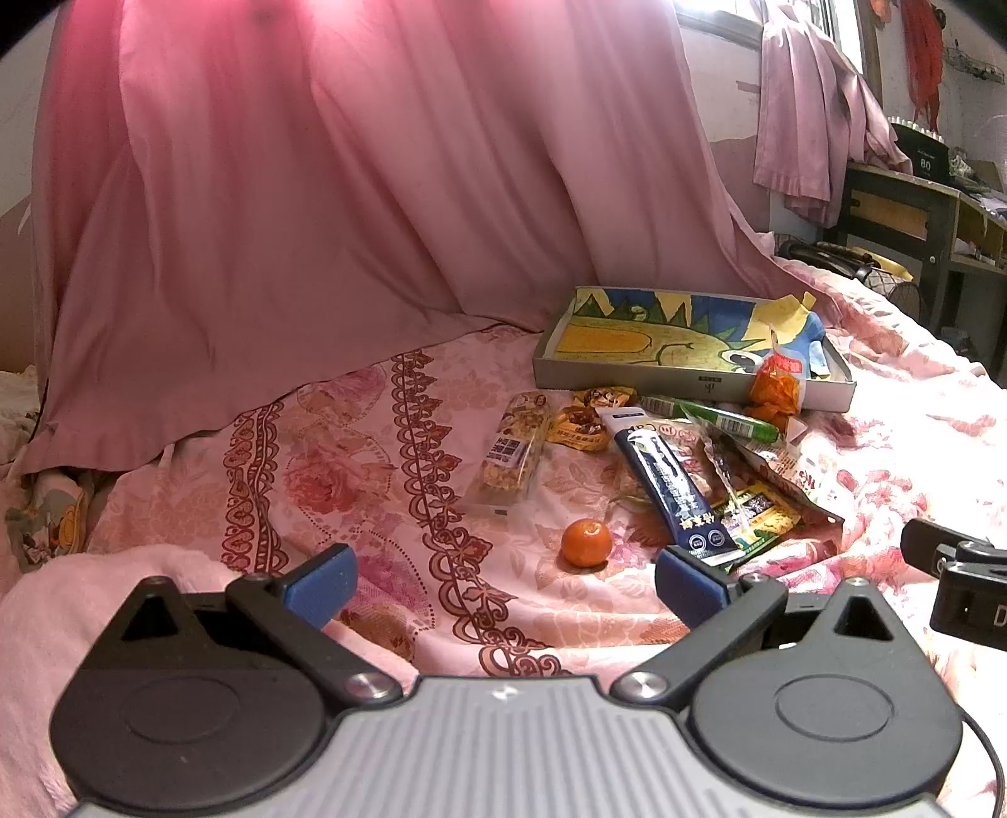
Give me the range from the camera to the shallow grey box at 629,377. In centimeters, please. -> 44.8
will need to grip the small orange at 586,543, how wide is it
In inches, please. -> 1.3
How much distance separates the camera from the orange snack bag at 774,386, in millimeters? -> 379
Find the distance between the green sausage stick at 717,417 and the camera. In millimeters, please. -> 393
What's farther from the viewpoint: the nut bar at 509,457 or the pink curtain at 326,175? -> pink curtain
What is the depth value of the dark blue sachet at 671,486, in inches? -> 12.3
